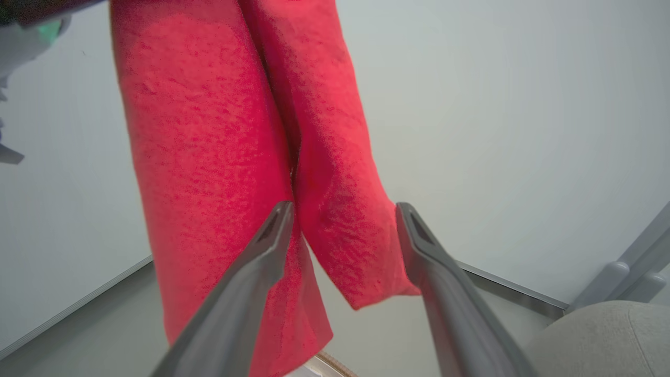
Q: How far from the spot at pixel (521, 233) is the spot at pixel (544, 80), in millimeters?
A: 316
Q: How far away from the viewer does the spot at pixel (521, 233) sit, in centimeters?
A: 55.6
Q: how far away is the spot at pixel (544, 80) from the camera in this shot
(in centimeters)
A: 43.1
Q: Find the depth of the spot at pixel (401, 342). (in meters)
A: 0.562
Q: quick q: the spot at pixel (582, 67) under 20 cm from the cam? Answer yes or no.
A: no
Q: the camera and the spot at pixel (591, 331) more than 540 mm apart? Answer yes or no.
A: no
